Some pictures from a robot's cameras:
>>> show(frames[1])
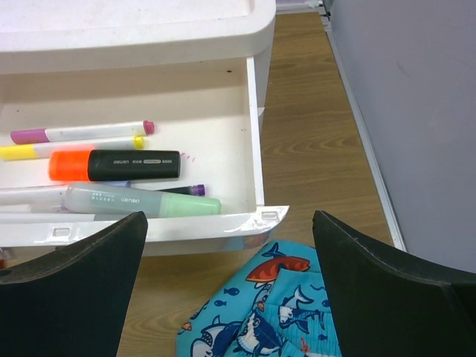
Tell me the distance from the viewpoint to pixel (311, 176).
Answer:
Close to 0.428 meters.
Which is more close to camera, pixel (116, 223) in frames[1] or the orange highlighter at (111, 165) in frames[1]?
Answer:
Looks like pixel (116, 223) in frames[1].
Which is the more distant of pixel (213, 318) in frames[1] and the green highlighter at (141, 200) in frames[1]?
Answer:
Pixel (213, 318) in frames[1] is the more distant one.
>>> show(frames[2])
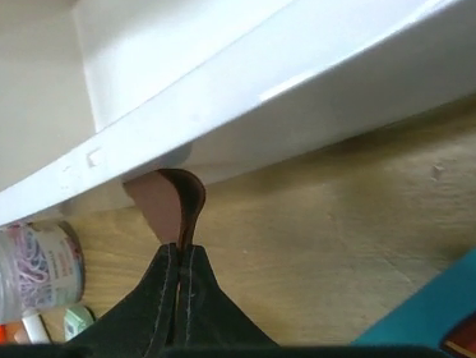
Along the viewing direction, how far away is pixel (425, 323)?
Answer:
Around 0.144 meters.
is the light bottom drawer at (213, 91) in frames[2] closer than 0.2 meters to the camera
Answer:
Yes
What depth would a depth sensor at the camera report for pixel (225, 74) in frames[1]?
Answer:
Somewhere near 0.288 meters.
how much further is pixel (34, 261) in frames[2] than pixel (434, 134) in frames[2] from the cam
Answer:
About 0.154 meters.
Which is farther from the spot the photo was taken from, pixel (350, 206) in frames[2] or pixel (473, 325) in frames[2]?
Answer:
Farther: pixel (350, 206) in frames[2]
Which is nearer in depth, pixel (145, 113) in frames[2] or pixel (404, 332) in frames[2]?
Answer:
Pixel (145, 113) in frames[2], it seems.
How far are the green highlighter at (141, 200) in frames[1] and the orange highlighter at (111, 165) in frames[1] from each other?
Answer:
About 0.045 meters, straight-line.
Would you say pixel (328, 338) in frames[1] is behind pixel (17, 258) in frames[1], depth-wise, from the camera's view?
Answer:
Yes
